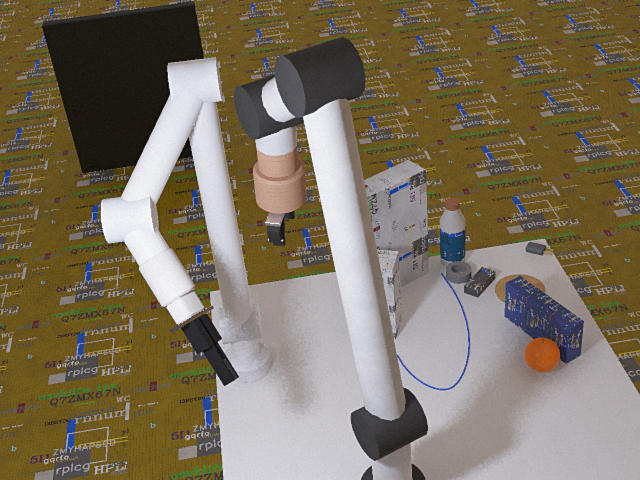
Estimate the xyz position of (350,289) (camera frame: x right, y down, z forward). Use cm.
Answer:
(4.2, 6.9, 128.0)

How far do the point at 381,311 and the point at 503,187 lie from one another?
7.256 feet

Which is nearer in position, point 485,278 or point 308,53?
point 308,53

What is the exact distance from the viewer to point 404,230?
73.86 inches

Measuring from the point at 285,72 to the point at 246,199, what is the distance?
7.719ft

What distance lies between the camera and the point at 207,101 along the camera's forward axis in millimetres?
1408

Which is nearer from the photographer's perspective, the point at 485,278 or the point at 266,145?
the point at 266,145

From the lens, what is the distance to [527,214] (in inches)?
128.13

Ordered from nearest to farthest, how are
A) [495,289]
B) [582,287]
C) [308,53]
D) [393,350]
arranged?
[308,53], [393,350], [495,289], [582,287]

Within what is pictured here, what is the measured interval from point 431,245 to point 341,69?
2.05 meters

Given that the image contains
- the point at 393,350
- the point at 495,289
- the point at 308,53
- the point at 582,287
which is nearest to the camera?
the point at 308,53

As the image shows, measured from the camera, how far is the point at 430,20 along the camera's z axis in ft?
15.64

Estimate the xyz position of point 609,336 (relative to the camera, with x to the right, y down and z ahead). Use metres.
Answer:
(0.850, 0.283, 2.705)

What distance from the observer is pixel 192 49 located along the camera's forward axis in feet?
11.63

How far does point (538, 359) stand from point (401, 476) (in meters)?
0.39

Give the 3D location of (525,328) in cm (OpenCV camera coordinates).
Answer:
(40.0, 17.2, 179.3)

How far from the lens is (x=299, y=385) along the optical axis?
1.74 m

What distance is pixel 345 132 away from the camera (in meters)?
1.19

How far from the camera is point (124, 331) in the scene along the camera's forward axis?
9.594ft

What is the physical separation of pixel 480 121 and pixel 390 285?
223.9cm

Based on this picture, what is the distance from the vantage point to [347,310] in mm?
1305

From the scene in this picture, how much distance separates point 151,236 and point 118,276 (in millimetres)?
1856

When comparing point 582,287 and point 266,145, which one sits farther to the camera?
point 582,287
